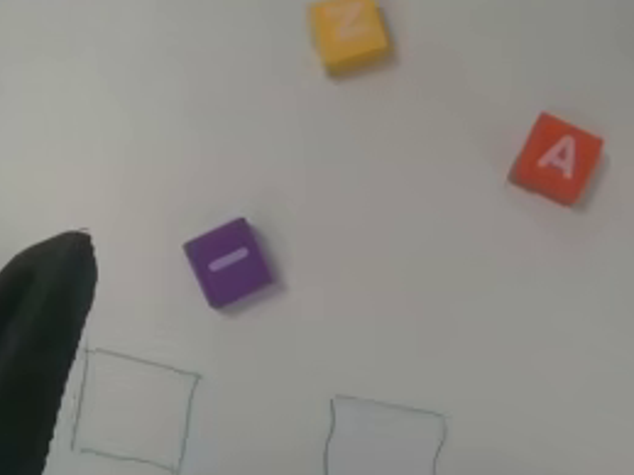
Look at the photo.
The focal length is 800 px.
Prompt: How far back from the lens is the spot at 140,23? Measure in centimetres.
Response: 38.2 cm.

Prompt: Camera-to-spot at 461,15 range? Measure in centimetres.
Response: 37.6 cm.

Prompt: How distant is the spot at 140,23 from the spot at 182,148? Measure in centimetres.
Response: 6.4 cm.

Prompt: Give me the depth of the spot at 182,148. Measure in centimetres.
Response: 36.9 cm.

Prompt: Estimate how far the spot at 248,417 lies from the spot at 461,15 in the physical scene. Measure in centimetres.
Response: 20.8 cm.

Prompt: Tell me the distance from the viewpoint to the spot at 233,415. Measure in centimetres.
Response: 34.4 cm.

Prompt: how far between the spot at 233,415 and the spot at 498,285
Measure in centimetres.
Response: 13.0 cm.

